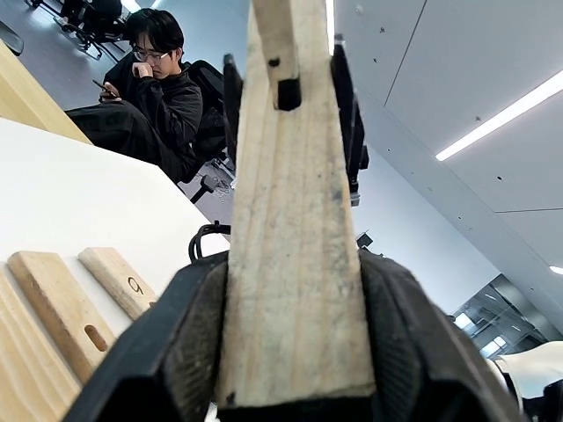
What is the direct line distance between the spot at 286,321 and the spot at 97,345? Use inches.
Answer: ~9.8 inches
How far is the spot at 43,406 from where the picture was taken? Use inches.
Answer: ~6.8 inches
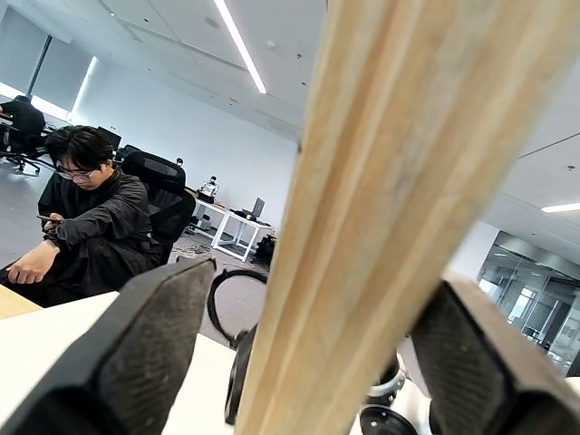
What is the direct line distance between the spot at 124,296 and the spot at 305,281? Use inches.
Answer: ~1.7 inches
How far is the spot at 124,296 from where the picture was taken? Use inches.
Answer: ~2.5 inches
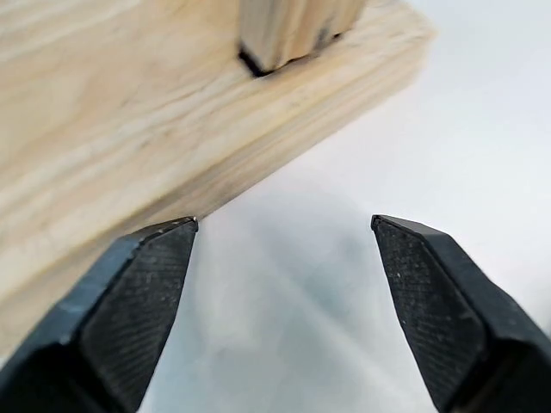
What is the direct line distance between the spot at 162,170 and the spot at 145,286? Use inches.
Answer: ~1.7 inches
How far is the spot at 35,284 from where the picture was taken? Use inches.
Answer: ~3.2 inches
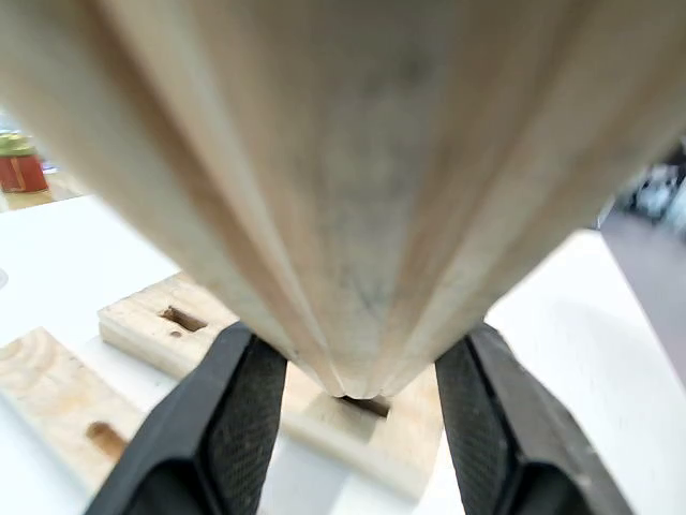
What is the direct line distance between the spot at 588,170 and the spot at 170,324? Use inches.
Answer: ~8.8 inches
How far is the spot at 170,324 from where the picture was taken? Use inches.
Answer: ~8.1 inches
